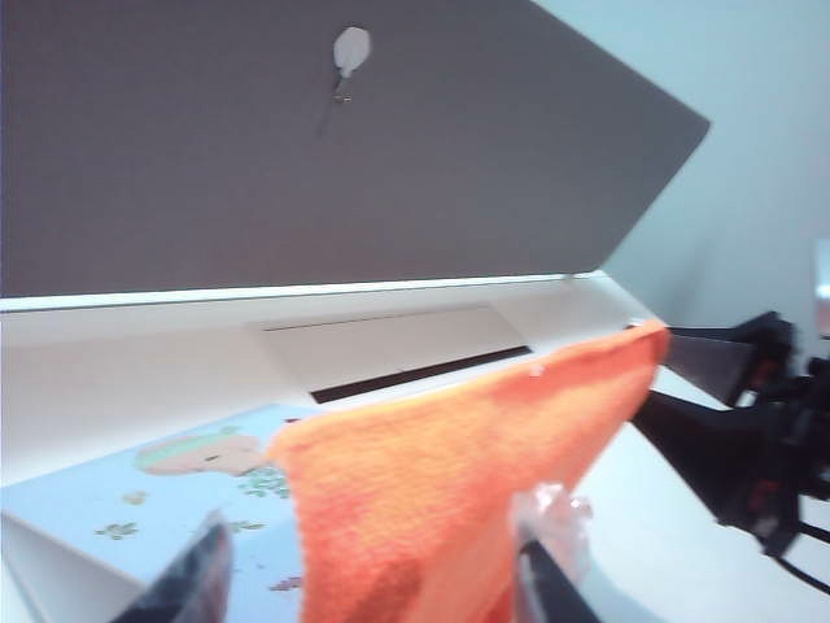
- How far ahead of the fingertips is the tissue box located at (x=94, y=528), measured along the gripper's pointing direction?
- I'd say 11.7 cm.
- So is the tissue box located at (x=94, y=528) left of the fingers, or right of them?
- The tissue box located at (x=94, y=528)? left.
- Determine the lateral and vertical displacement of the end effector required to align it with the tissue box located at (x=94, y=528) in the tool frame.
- The gripper should go 13.9 cm left and 13.1 cm down.
